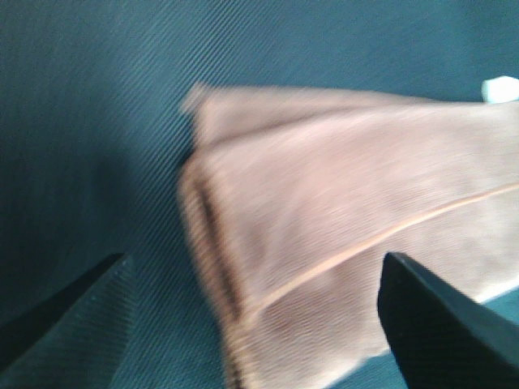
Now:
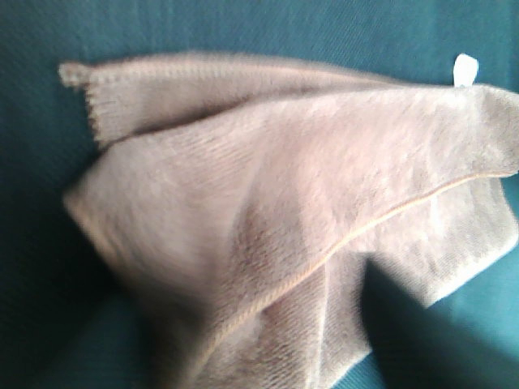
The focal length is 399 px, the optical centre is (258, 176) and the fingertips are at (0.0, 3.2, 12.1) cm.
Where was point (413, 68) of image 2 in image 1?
[451, 90]
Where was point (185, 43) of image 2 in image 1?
[281, 80]
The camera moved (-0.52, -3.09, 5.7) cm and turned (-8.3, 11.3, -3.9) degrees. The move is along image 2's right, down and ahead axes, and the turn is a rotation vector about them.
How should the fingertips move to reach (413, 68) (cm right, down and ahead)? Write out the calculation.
In image 1: (451, 90)
Lens distortion: small
With the camera's turn undone = (451, 90) rotated by (8.3, -11.3, 3.9) degrees = (374, 46)
Parallax in x = 374 - 413 = -39 px
Pixels from centre = 374 - 258 = 116 px
Depth = (focal length · move right - pixels from centre · move ahead) / parallax = (399 · (-0.52) - 116 · 5.7) / (-39) = (-207.48 - 661.2) / (-39) = -868.68 / (-39) = 22.3 cm
Right of the camera = (x - centre x) · depth / focal length = (413 - 258) · 22.3 / 399 = 8.7 cm
Down from the camera = (y - centre y) · depth / focal length = (68 - 176) · 22.3 / 399 = -6.0 cm
Offset = (right, down, depth) - fingertips = (8.7, -6.0, 22.3) - (0.0, 3.2, 12.1) = (8.7, -9.2, 10.2) cm
Is that point where the fingertips would close? no
